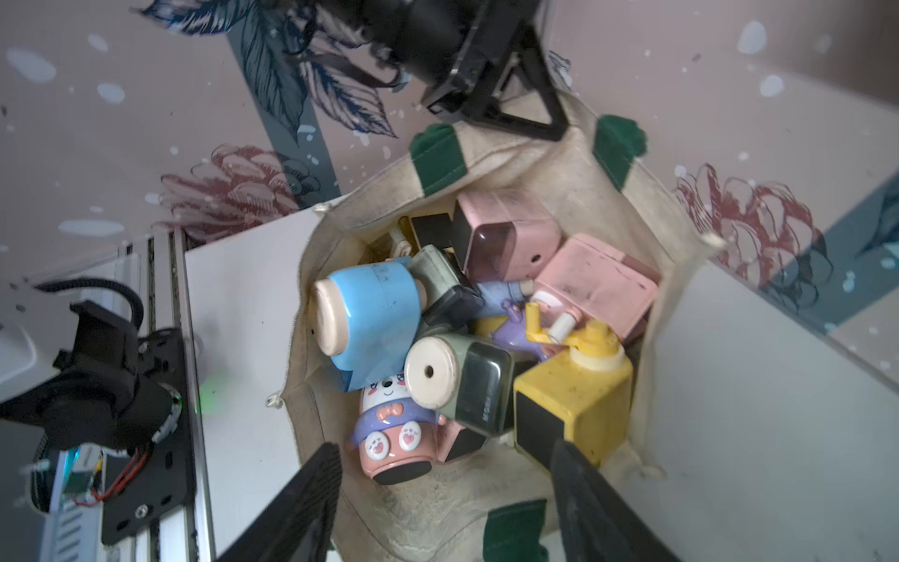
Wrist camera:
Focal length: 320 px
left/right shift for the lilac-and-pink bear seen at column 394, row 428	4 cm to the left
tool tip to the lilac-and-pink bear seen at column 394, row 428 along axis	10 cm
